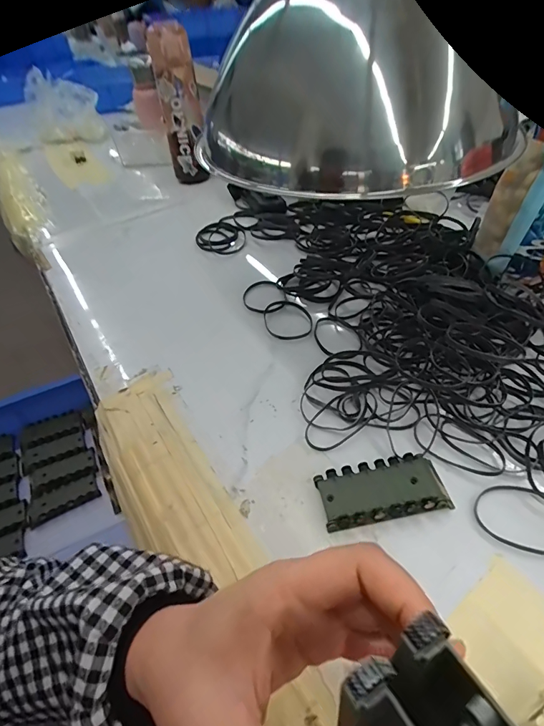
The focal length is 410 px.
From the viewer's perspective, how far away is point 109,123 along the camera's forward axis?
3.486 feet

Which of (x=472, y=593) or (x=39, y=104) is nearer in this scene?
(x=472, y=593)

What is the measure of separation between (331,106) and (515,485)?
332 mm

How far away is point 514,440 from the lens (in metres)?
0.341

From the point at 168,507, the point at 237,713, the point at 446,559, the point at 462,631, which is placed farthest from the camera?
the point at 168,507

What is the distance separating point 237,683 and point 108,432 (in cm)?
28.5

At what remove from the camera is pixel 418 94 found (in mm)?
316

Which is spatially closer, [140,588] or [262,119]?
[140,588]

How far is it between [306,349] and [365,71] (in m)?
0.250

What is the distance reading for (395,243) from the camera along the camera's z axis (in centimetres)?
55.9

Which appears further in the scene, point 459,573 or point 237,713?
point 459,573

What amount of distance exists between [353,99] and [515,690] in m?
0.414

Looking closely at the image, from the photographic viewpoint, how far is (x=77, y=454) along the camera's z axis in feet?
2.089

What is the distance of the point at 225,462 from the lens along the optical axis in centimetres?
34.8

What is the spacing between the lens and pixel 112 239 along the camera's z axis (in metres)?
0.612

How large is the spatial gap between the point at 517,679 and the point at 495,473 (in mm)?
133

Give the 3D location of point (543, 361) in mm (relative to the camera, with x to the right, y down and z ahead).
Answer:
(265, -2, 397)

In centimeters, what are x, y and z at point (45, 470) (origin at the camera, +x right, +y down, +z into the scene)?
(-34.2, 16.3, 61.5)

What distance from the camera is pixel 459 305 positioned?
0.454m

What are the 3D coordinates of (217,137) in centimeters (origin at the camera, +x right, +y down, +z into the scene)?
(-4.8, -19.7, 35.6)

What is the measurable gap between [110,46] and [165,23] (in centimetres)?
183.6

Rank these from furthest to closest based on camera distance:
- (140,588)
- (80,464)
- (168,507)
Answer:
(80,464)
(168,507)
(140,588)

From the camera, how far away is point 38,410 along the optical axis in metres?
0.670
